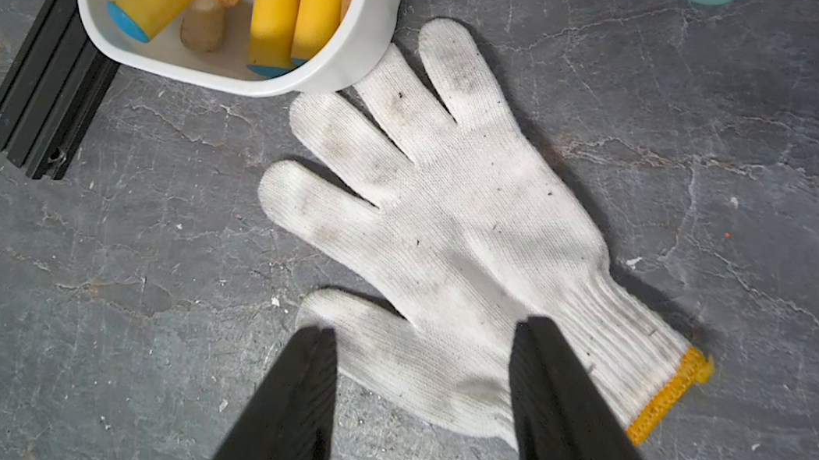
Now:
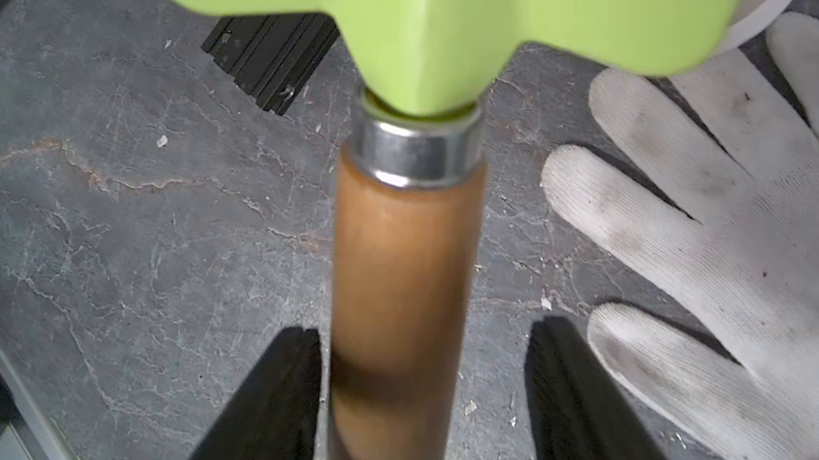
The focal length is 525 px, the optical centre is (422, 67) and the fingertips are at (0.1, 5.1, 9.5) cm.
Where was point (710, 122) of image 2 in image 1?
[381, 120]
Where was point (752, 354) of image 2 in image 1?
[412, 309]
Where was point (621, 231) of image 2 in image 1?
[321, 227]
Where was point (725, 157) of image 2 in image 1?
[392, 148]
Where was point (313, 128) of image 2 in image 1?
[88, 185]
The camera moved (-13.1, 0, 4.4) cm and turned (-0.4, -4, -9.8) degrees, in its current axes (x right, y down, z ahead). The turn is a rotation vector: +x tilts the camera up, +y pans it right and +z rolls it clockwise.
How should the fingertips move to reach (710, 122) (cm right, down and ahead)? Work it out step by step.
In image 1: (381, 120)
Lens distortion: small
Without the rotation = (381, 120) rotated by (0.4, 4, 9.8) degrees = (410, 112)
Shift in x = 410 - 710 = -300 px
Pixels from centre = 410 - 422 = -12 px
Depth = (focal length * move right - pixels from centre * move ahead) / shift = (525 * (-13.1) - (-12) * 4.4) / (-300) = (-6877.5 - (-52.8)) / (-300) = -6824.7 / (-300) = 22.7 cm
Right of the camera: about 12.5 cm
Down from the camera: about 2.2 cm
Offset = (right, down, depth) - fingertips = (12.5, 2.2, 22.7) - (0.1, 5.1, 9.5) = (12.4, -2.9, 13.2) cm
If I closed now, would that point be between the fingertips? no
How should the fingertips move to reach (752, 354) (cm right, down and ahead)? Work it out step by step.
In image 1: (412, 309)
Lens distortion: small
Without the rotation = (412, 309) rotated by (0.4, 4, 9.8) degrees = (408, 302)
Shift in x = 408 - 752 = -344 px
Pixels from centre = 408 - 422 = -14 px
Depth = (focal length * move right - pixels from centre * move ahead) / shift = (525 * (-13.1) - (-14) * 4.4) / (-344) = (-6877.5 - (-61.6)) / (-344) = -6815.9 / (-344) = 19.8 cm
Right of the camera: about 12.5 cm
Down from the camera: about 10.1 cm
Offset = (right, down, depth) - fingertips = (12.5, 10.1, 19.8) - (0.1, 5.1, 9.5) = (12.4, 5.0, 10.3) cm
If I closed now, would that point be between the fingertips? no
